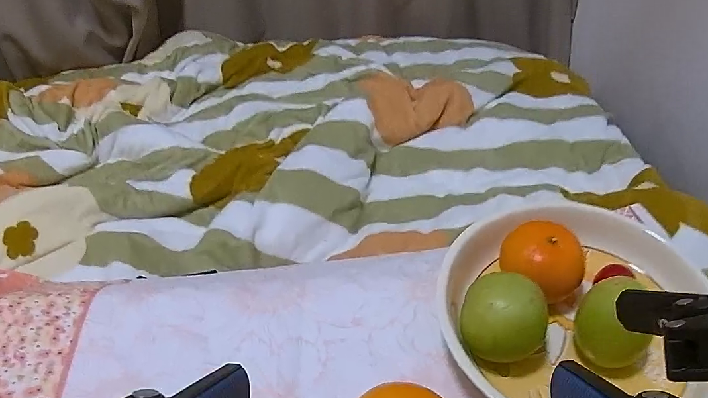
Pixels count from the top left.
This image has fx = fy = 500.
Q1. Would pulling the apple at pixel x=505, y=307 to the left bring it closer to the centre of the photo?
A1. Yes.

Q2. Should a person facing the camera turn right to look at the apple?
A2. No.

